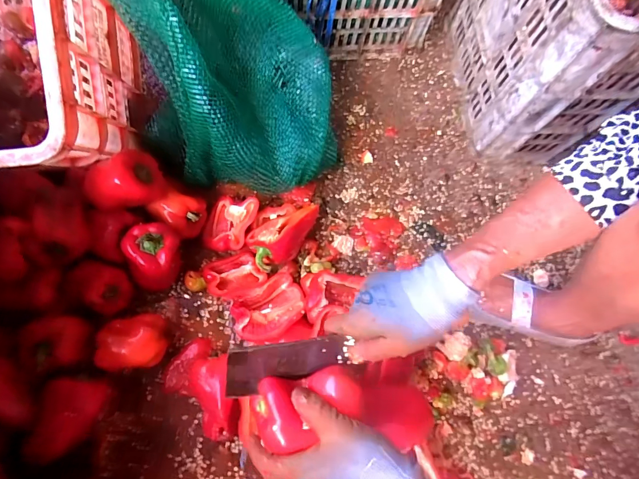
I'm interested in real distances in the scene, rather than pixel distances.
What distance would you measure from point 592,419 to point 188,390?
58.1 centimetres

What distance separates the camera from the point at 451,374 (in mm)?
570

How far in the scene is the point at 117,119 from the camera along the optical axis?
20.26 inches

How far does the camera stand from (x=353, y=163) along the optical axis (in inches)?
26.65

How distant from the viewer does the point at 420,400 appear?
46.2 cm

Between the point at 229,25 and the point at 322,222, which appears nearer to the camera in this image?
the point at 229,25

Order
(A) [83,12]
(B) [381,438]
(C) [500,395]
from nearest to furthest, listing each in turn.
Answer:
(B) [381,438] < (A) [83,12] < (C) [500,395]

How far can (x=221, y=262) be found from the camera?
0.57 m

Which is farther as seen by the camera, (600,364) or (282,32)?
(600,364)

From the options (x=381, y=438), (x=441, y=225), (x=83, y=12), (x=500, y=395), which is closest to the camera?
(x=381, y=438)

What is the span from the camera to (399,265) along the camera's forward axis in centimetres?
61.7

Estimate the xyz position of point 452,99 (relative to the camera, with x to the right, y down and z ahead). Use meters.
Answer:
(0.248, -0.268, 0.736)

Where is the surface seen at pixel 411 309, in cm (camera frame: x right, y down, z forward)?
(8.1, 6.3, 34.5)

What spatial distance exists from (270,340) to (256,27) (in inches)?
17.42

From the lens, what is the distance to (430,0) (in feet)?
2.11

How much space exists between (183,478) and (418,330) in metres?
0.38

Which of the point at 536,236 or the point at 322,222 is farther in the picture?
the point at 322,222

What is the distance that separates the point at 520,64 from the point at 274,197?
0.41 meters

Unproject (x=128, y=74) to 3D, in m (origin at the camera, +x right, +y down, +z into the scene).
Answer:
(-0.312, -0.270, 0.571)

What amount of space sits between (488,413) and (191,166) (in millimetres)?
573

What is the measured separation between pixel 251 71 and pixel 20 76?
1.268 feet

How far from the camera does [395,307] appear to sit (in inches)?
13.67

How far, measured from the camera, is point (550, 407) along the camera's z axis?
0.57 metres
